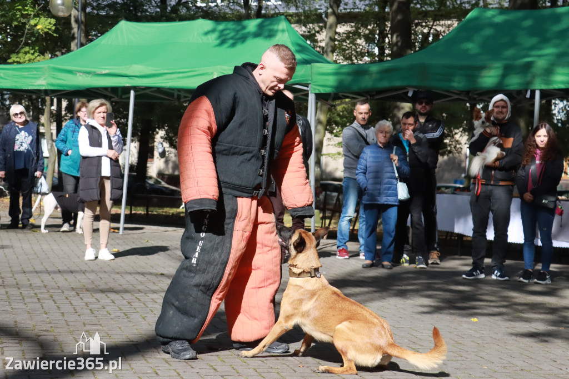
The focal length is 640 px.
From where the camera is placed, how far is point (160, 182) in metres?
30.8

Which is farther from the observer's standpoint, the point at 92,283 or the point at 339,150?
the point at 339,150

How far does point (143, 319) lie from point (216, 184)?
76.7 inches

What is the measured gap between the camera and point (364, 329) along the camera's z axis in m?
4.03

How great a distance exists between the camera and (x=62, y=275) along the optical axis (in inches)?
289

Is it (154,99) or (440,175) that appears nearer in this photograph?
(154,99)

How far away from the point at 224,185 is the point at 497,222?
495cm

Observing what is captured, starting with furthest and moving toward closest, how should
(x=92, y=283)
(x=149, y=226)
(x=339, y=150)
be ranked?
(x=339, y=150)
(x=149, y=226)
(x=92, y=283)

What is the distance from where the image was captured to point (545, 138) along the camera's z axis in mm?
7883

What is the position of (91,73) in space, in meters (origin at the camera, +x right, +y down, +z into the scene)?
(-3.54, -2.14, 11.70)

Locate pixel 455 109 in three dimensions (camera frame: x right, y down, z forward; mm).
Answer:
(6552, -3048, 24359)

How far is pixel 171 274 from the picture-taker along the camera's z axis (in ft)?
25.6

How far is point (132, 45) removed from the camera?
44.8ft

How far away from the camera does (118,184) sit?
8.27m

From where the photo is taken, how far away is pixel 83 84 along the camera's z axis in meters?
11.8

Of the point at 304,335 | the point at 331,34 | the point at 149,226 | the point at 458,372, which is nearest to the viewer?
the point at 458,372

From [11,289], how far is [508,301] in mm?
5263

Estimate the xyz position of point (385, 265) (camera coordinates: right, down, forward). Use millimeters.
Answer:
(1416, 1059, 8898)

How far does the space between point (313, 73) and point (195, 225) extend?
667cm

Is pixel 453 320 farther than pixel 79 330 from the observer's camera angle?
Yes

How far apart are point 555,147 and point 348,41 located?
21.7 metres

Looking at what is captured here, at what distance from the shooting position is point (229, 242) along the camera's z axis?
13.8 ft

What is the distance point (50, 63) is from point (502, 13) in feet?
27.9
